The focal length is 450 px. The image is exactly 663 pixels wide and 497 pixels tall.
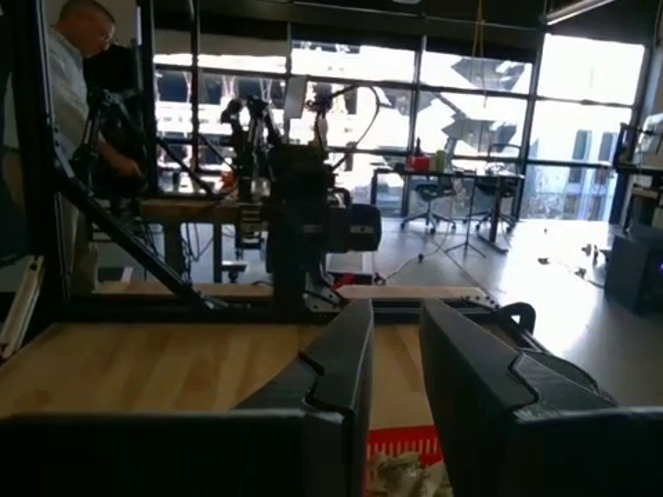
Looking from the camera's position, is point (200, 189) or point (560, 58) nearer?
point (200, 189)

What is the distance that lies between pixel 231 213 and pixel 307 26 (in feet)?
10.834

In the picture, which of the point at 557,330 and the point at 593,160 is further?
the point at 593,160

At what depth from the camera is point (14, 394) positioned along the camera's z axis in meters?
0.533

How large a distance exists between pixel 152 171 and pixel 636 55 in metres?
4.822

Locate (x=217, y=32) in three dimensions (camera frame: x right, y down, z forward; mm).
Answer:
(-1060, -2025, 4267)

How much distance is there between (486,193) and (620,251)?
1581mm

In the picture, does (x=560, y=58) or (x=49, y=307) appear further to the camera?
(x=560, y=58)

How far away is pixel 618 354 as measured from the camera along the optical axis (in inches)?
96.62

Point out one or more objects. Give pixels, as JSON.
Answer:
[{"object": "person", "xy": [69, 83]}]

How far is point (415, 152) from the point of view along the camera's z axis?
4.528 m

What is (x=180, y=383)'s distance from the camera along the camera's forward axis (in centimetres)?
56.8

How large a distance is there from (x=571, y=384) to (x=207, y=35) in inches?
189.30

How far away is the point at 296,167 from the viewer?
1.992 feet

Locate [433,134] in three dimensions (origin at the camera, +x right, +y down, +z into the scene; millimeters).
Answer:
(1046, -1171, 4553)

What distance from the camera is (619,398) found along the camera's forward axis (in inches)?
79.50

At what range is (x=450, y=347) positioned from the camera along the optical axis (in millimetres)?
83

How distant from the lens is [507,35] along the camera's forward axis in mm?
4376
